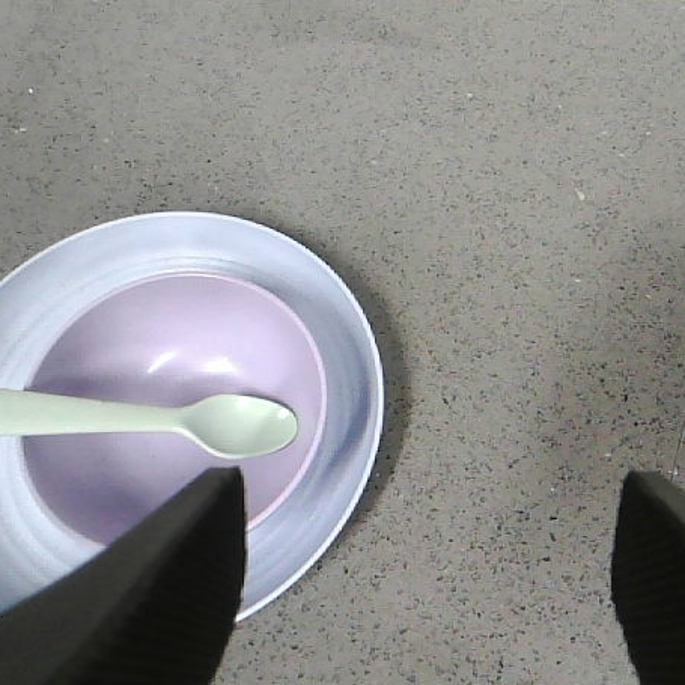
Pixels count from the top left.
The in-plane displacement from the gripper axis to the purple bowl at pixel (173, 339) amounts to 13.2 centimeters to the left and 6.7 centimeters down.
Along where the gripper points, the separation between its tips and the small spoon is 22.3 centimeters.
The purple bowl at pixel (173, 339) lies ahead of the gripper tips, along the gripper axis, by 25.7 centimeters.
